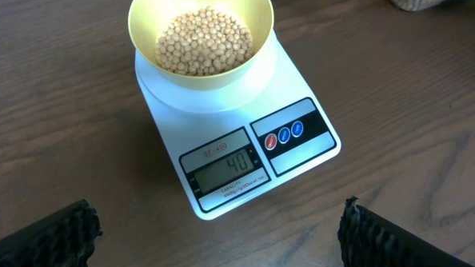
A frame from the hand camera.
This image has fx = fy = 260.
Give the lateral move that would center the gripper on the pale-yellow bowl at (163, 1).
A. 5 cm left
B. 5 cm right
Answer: A
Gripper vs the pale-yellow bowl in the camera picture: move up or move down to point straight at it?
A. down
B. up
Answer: B
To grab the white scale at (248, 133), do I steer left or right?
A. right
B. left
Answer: A
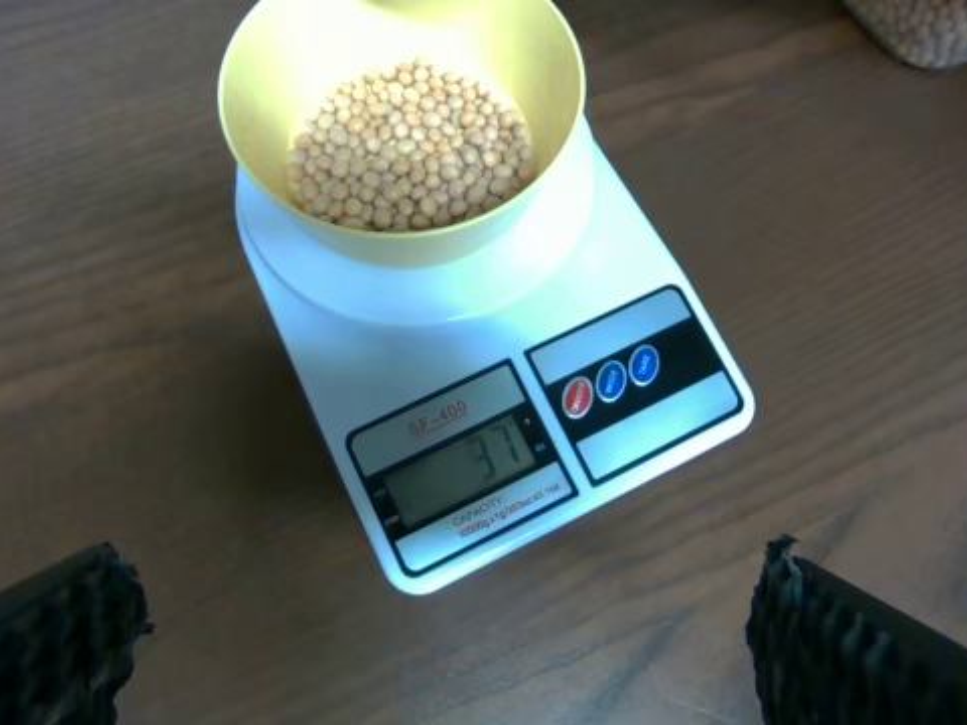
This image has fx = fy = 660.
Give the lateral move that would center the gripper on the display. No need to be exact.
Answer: 1 cm right
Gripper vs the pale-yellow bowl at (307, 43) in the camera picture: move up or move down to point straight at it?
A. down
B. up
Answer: B
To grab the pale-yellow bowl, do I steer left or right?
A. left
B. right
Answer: A
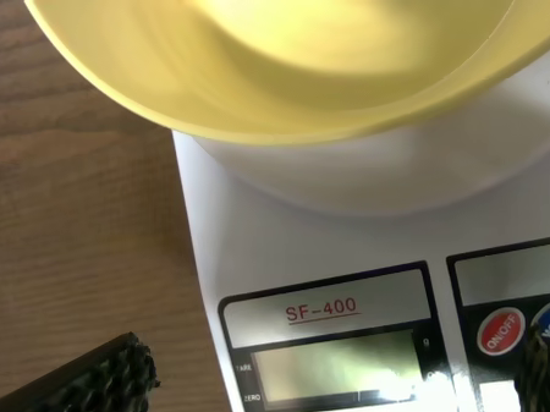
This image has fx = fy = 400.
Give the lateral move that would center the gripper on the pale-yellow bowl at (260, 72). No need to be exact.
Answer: 2 cm left
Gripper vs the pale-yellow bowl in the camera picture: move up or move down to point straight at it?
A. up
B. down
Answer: A
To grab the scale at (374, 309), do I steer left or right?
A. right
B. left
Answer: A
